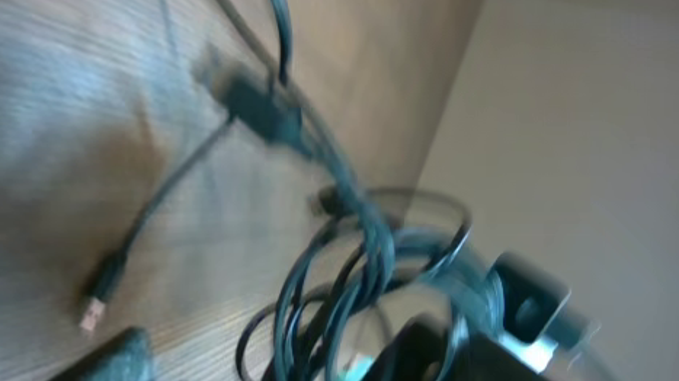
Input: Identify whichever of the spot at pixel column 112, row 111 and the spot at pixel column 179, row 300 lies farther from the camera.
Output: the spot at pixel column 179, row 300
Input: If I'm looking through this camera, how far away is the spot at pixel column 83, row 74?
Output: 15.8cm
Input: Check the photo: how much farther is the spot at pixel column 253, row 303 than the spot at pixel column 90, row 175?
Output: 20.2cm
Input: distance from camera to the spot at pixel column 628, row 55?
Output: 85.2cm
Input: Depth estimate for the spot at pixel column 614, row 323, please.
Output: 85.9cm
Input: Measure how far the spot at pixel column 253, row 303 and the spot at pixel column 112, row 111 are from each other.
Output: 23.8cm
